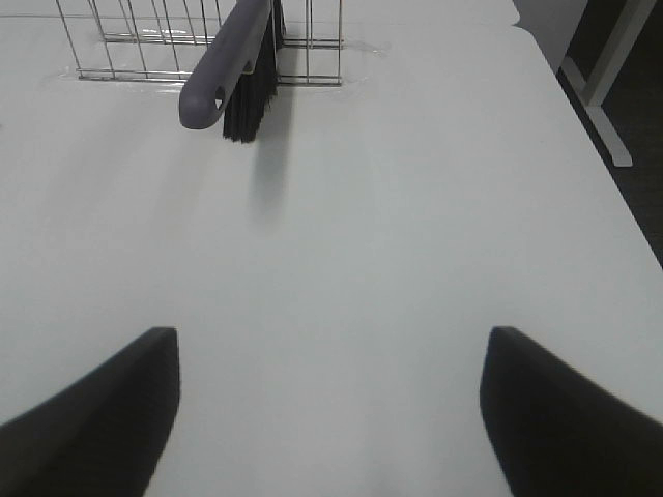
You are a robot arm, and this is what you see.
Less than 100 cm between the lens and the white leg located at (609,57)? no
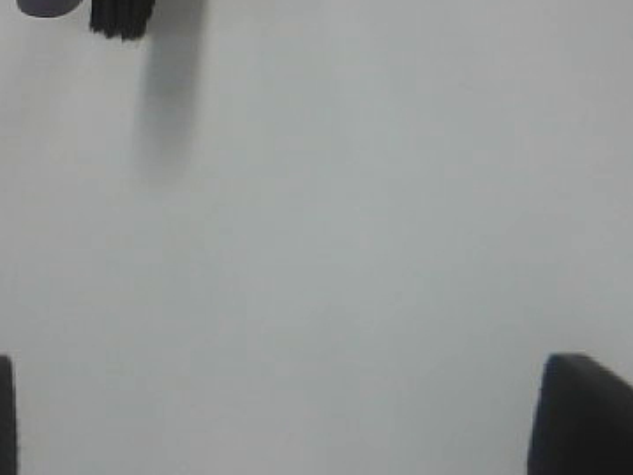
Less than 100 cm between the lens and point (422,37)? yes
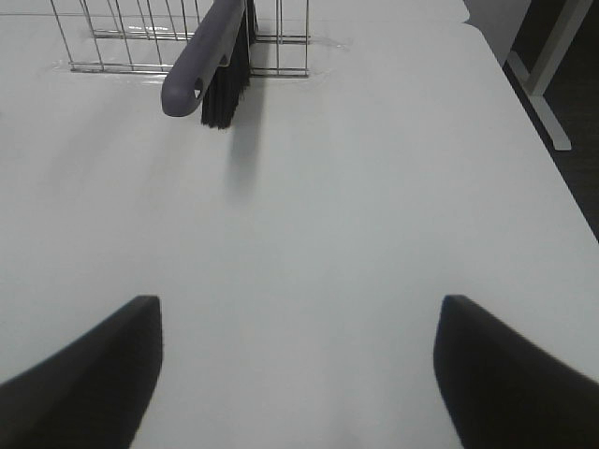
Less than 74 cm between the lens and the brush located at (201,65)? yes
